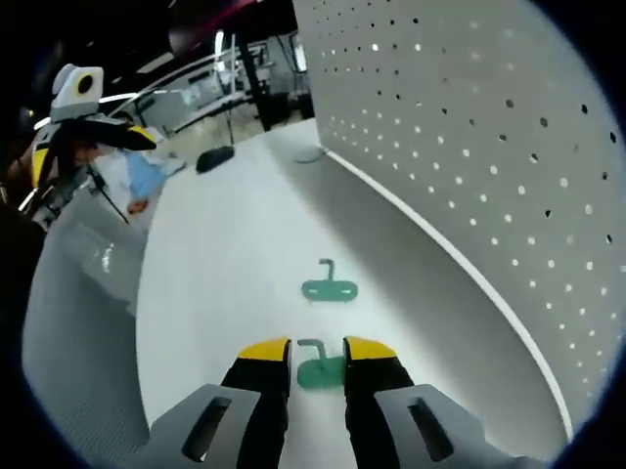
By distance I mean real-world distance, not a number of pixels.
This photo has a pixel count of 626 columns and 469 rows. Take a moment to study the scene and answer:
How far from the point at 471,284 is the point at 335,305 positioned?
0.430ft

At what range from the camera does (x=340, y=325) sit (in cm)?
15.4

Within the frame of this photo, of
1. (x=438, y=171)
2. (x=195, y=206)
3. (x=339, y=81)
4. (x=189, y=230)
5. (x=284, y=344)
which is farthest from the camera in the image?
(x=195, y=206)

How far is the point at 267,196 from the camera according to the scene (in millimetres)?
284

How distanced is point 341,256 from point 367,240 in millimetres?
32

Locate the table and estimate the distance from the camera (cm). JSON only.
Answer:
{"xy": [215, 264], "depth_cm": 21.6}

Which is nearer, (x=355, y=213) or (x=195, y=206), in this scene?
(x=355, y=213)

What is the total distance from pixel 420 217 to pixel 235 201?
253 millimetres

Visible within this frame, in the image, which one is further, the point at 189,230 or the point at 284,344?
the point at 189,230

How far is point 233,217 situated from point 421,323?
25.4 centimetres

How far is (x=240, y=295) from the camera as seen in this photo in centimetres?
18.5

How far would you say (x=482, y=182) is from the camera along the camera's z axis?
0.113m

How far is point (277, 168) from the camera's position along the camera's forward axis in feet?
1.115

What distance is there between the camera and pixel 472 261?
15.3 cm

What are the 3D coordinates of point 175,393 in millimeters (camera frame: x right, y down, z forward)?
(-131, 141, 118)

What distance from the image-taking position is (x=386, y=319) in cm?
15.1

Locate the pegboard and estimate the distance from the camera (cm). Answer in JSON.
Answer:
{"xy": [469, 127], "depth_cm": 10.0}

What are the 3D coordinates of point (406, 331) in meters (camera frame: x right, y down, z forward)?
(0.070, 0.071, 0.141)

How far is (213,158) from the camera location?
1.290ft
